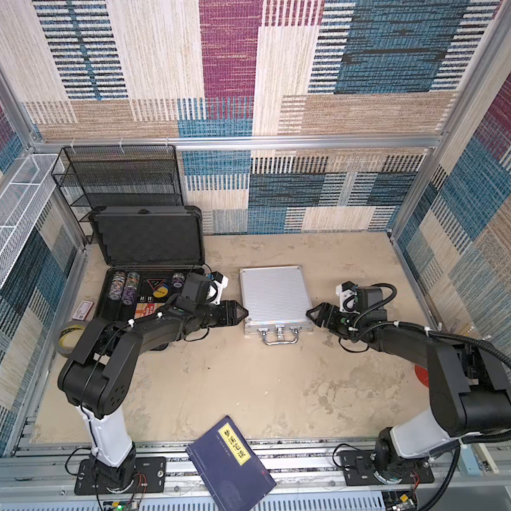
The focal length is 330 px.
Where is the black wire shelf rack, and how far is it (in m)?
(87, 180), 1.076 m
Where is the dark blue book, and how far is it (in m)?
(229, 469), 0.756 m
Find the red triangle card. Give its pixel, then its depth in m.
(155, 283), 1.075 m
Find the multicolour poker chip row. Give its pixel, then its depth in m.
(123, 284), 1.053 m
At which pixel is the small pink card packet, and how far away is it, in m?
(83, 308), 1.032 m
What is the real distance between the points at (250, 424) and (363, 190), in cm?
84.1
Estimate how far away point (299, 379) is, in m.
0.89
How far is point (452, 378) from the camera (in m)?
0.47
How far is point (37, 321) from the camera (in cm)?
98.5
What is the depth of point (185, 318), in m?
0.70
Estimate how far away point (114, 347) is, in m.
0.50
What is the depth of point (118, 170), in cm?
105.3
